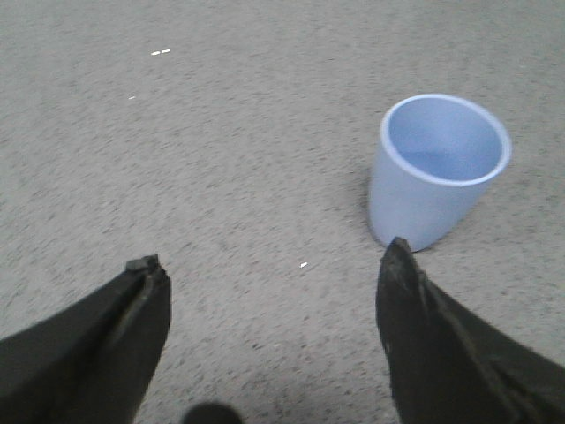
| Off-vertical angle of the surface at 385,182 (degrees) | 5 |
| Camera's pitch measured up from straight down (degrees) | 35 |
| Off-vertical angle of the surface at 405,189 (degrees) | 5 |
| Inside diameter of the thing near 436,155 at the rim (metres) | 0.073 |
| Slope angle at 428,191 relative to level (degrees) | 85 |
